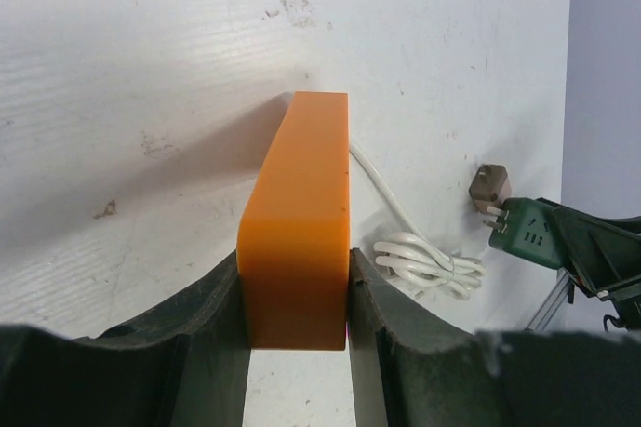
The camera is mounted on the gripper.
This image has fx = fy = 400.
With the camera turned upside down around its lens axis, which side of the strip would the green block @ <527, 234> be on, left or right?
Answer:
left
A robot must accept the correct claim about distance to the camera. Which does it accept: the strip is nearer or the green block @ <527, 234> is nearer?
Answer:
the strip is nearer
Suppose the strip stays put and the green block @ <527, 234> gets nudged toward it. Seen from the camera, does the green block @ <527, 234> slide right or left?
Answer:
left
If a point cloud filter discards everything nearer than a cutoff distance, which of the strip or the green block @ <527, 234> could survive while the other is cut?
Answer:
the green block
